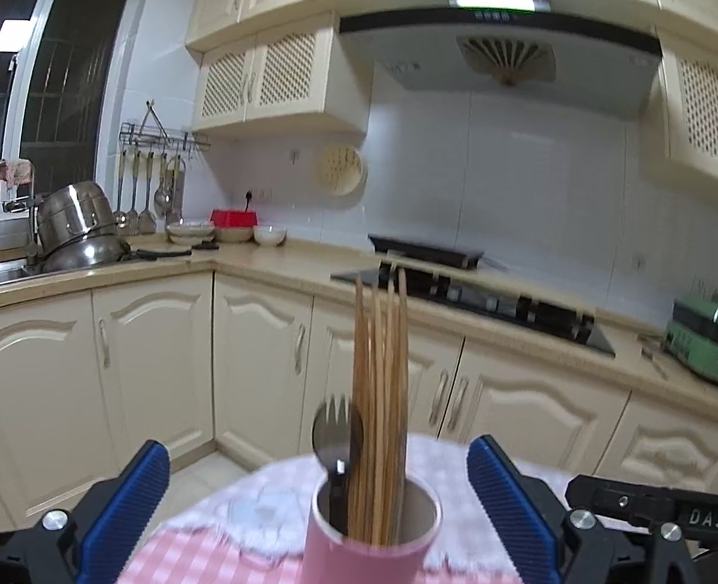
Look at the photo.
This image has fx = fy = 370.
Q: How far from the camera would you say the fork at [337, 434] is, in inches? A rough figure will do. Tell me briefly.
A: Seen from the camera, the fork at [337, 434] lies at a depth of 9 inches.
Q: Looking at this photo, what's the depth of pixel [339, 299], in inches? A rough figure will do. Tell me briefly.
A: Pixel [339, 299] is at a depth of 36 inches.
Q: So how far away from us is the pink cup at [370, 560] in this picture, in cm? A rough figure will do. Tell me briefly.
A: In camera coordinates, the pink cup at [370, 560] has a depth of 15 centimeters.
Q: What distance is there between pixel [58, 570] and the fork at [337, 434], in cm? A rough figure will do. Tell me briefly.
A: The vector from pixel [58, 570] to the fork at [337, 434] has a length of 19 centimeters.
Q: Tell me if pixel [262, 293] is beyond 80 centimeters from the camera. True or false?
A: true
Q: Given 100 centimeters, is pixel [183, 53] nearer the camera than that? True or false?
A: false
